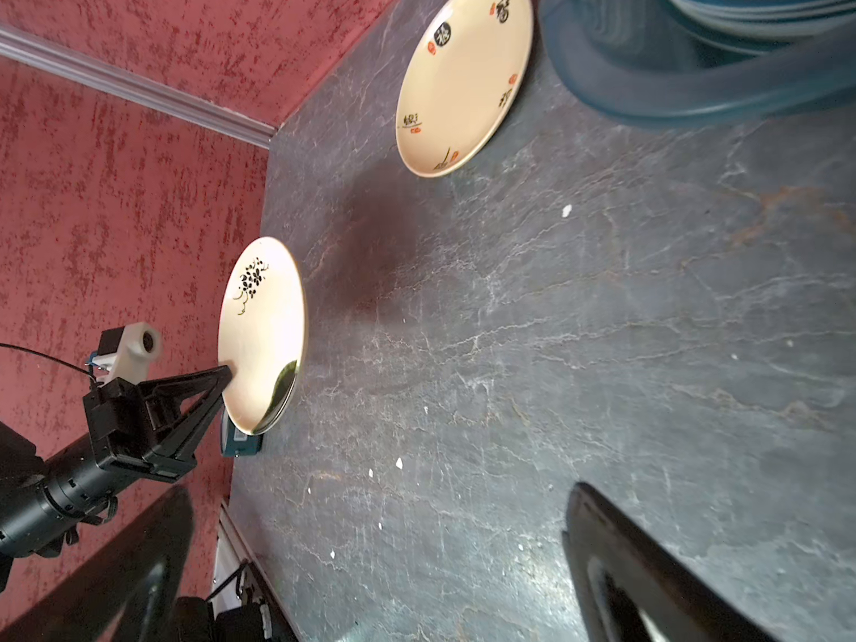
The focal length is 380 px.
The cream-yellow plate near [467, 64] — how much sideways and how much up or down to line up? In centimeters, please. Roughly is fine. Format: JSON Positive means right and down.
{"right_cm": 9, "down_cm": -10}
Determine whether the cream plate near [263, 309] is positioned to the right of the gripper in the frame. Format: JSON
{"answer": false}
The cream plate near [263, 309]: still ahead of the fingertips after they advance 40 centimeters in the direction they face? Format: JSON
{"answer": false}
